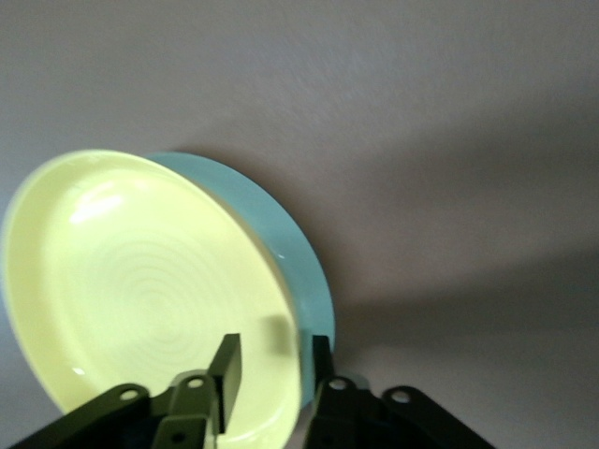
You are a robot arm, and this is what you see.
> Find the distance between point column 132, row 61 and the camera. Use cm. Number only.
18
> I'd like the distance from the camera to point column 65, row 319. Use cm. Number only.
23
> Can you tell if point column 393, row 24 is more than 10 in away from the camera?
No
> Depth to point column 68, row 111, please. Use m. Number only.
0.20
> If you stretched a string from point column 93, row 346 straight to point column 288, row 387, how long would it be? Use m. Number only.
0.14
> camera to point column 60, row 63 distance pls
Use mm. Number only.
197
